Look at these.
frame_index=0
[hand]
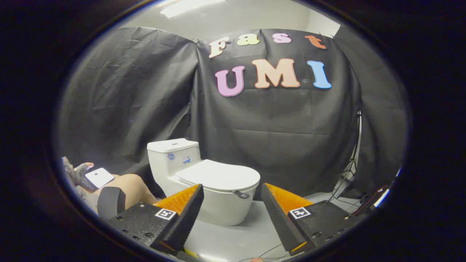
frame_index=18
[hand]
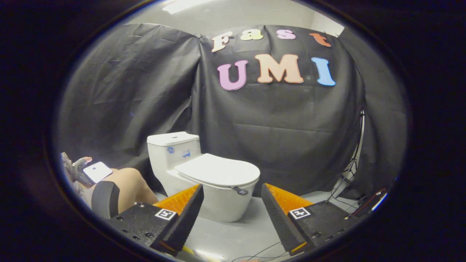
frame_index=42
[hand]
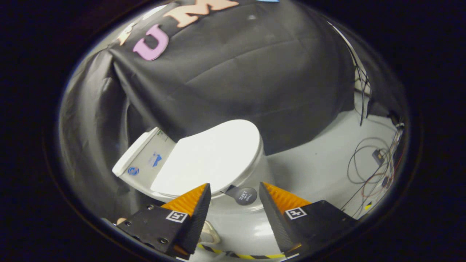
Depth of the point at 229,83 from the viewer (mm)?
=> 511
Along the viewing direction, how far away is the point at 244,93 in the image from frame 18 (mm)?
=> 882
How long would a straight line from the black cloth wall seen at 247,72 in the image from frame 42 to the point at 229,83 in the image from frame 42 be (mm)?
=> 103
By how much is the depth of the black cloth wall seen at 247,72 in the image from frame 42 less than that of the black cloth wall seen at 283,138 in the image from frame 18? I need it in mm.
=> 337
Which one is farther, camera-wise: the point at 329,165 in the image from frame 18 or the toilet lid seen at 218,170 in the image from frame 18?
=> point at 329,165 in the image from frame 18
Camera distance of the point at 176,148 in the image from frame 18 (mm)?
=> 607
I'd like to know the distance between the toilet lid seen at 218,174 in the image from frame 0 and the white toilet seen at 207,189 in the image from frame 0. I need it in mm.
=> 150
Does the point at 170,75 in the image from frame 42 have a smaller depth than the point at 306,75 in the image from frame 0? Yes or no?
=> Yes
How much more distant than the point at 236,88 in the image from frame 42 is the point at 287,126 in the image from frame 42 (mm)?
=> 91
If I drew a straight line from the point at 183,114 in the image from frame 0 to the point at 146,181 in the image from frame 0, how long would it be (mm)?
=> 811
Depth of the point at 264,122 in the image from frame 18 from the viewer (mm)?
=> 844
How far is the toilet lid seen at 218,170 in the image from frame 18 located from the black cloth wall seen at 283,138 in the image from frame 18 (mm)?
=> 523
